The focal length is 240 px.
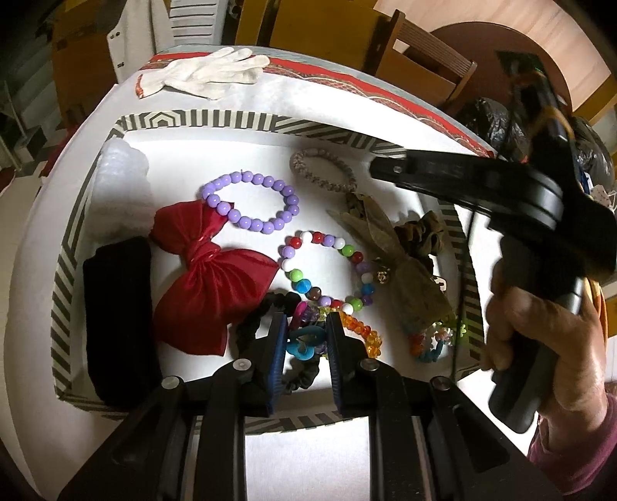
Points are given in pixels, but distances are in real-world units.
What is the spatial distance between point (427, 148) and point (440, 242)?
198 mm

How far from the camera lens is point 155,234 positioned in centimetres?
13.6

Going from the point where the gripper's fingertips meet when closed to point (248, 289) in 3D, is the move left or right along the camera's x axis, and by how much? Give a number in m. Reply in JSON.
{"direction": "left", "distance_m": 0.035}

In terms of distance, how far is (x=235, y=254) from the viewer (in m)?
0.139

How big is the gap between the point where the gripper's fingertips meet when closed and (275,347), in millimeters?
40

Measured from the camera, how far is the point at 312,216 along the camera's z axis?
192mm

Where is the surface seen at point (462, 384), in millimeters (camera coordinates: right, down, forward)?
(162, 133, 185)

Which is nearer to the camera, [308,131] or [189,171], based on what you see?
[189,171]

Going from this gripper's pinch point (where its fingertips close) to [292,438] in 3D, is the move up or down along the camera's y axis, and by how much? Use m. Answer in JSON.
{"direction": "down", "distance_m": 0.090}

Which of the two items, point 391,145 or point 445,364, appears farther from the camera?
point 391,145

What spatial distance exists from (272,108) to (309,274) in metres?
0.199

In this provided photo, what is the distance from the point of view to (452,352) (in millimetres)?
187

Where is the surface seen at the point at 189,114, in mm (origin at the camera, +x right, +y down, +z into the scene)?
(-102, -123, 155)

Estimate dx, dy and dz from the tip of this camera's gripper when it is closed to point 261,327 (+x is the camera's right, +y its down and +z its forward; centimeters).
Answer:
(-3.1, 1.0, 1.7)

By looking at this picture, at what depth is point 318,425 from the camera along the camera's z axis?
0.107m

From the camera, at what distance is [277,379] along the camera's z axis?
0.264 feet

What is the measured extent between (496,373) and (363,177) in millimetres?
209

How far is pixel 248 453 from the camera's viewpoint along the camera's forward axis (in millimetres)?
117

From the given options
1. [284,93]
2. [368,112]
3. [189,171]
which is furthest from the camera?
[368,112]

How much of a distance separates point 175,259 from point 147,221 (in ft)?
0.112

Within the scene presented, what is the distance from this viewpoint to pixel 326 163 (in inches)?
8.57

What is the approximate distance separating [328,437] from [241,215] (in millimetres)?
179

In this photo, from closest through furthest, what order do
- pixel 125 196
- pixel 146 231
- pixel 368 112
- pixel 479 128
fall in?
1. pixel 125 196
2. pixel 146 231
3. pixel 368 112
4. pixel 479 128

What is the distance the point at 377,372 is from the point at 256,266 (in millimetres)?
90

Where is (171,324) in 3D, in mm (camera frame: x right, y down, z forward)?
(-80, 38, 118)

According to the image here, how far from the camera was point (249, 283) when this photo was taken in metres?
0.134

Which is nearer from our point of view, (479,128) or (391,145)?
(391,145)
